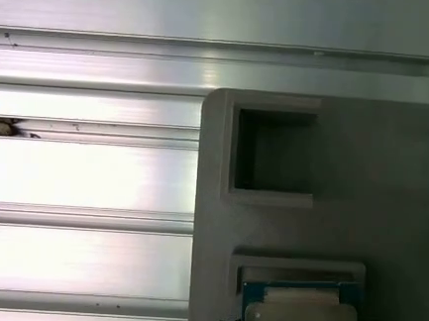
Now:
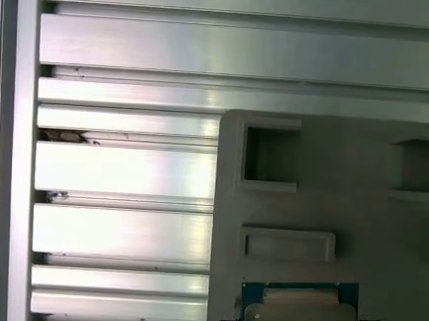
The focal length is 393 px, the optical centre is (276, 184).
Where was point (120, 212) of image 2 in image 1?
[67, 232]
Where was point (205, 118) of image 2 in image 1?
[185, 101]
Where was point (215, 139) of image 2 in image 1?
[196, 130]
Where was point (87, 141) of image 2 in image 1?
[22, 133]
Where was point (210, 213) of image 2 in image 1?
[190, 233]
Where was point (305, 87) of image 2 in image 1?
[323, 60]
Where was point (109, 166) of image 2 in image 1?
[51, 169]
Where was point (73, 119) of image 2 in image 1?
[1, 103]
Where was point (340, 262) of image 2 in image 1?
[371, 301]
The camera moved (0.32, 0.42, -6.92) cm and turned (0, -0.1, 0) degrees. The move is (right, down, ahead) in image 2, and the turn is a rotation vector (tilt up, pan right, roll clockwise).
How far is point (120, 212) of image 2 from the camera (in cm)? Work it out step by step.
In image 1: (67, 232)
Lens distortion: small
With the camera's turn undone = (67, 232) rotated by (0, 0.1, 0) degrees = (68, 232)
Parallax in x = 68 - 120 = -52 px
Pixels from centre = 68 - 276 = -208 px
Depth = (focal length × move right - pixels from centre × move ahead) / parallax = (393 × 0.32 - (-208) × (-6.92)) / (-52) = (125.76 - 1439.36) / (-52) = -1313.6 / (-52) = 25.3 cm
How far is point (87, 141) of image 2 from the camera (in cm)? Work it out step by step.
In image 1: (22, 133)
Lens distortion: small
With the camera's turn undone = (22, 133) rotated by (0, 0.1, 0) degrees = (23, 133)
Parallax in x = 23 - 87 = -64 px
Pixels from centre = 23 - 276 = -253 px
Depth = (focal length × move right - pixels from centre × move ahead) / parallax = (393 × 0.32 - (-253) × (-6.92)) / (-64) = (125.76 - 1750.76) / (-64) = -1625 / (-64) = 25.4 cm
